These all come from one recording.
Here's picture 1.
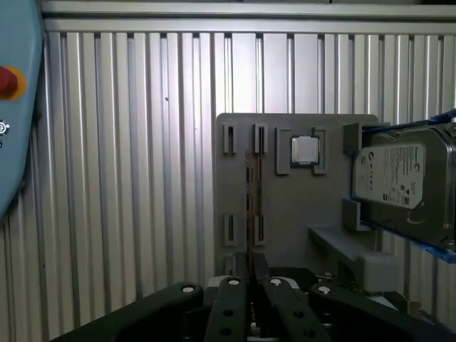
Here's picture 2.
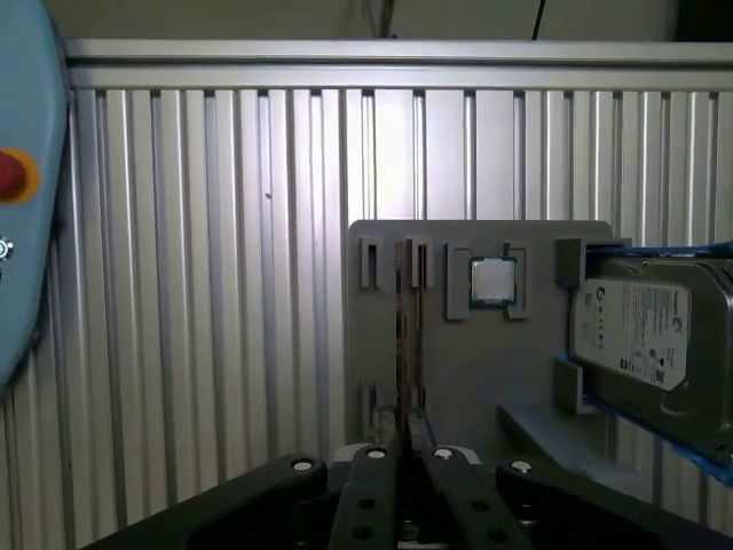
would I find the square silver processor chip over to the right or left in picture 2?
Right.
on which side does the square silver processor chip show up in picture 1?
Right.
